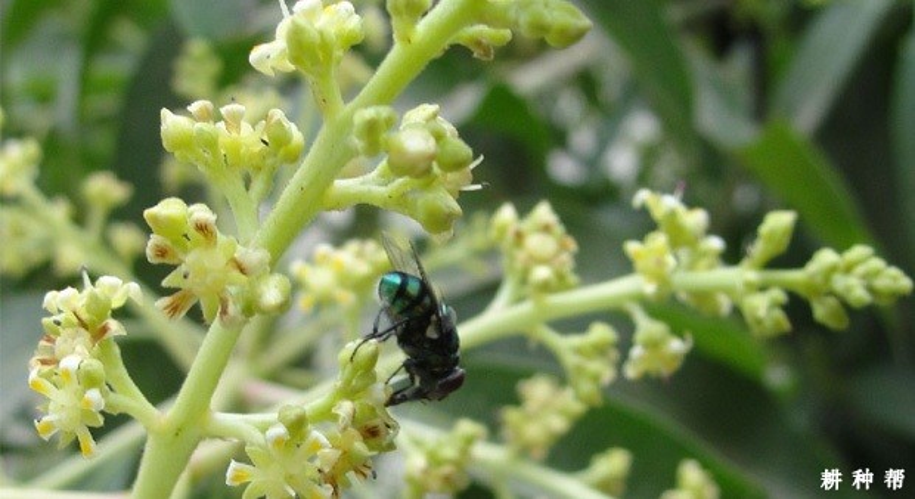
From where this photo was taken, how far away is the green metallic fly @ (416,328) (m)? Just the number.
0.108
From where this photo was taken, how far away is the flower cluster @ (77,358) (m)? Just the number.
0.094
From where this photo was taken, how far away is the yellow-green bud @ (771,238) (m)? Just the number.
0.118
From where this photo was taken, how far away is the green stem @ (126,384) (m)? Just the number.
0.097
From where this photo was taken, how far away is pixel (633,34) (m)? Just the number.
0.167
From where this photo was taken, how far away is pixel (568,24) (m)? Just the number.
0.090
